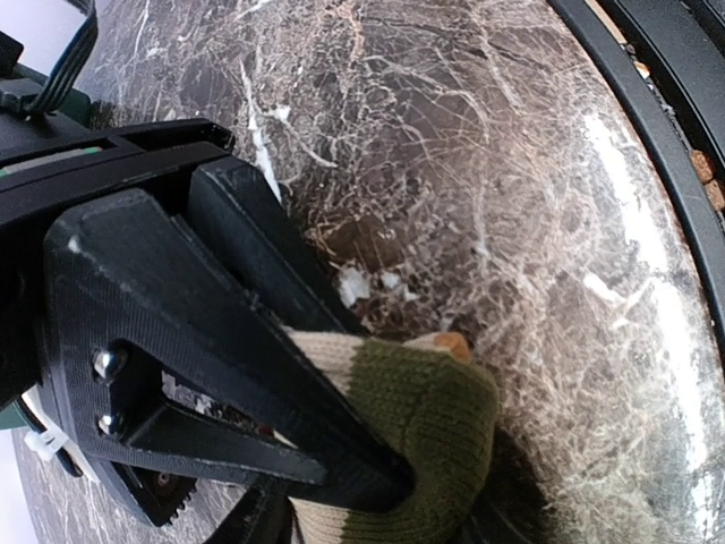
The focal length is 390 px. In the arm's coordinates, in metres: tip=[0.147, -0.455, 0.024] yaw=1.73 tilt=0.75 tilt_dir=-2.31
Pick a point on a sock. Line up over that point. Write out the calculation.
Sock: at (432, 402)
Spot straight below the gripper: (361, 476)
Error right in the image ≈ 0.025 m
Error up in the image ≈ 0.024 m
Image right, in the arm's axes = (cos(yaw), sin(yaw)) = (cos(1.73), sin(1.73)) = (-0.159, 0.987)
Image up, in the arm's axes = (-sin(yaw), cos(yaw)) = (-0.987, -0.159)
Move = error right · image right + error up · image up = 0.025 · (-0.159, 0.987) + 0.024 · (-0.987, -0.159) = (-0.028, 0.021) m
Target = tip + move = (0.147, -0.455) + (-0.028, 0.021) = (0.119, -0.434) m
Length of the move = √((-0.028)² + 0.021²) = 0.035 m
Lined up already (within 0.02 m)? 0.035 ≥ 0.02, so no
